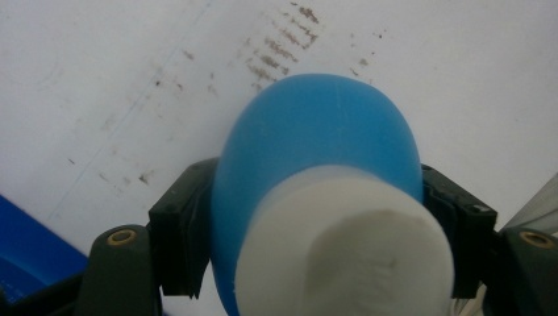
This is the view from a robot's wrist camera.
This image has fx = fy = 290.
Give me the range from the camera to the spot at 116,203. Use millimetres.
About 231 mm.
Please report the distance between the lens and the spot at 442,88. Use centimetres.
22.3 cm or so.
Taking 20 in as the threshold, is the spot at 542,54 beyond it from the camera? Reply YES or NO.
NO
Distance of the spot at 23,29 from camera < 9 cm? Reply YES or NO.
NO
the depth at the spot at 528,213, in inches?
9.5 in or so.
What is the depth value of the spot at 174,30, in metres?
That's 0.211 m.
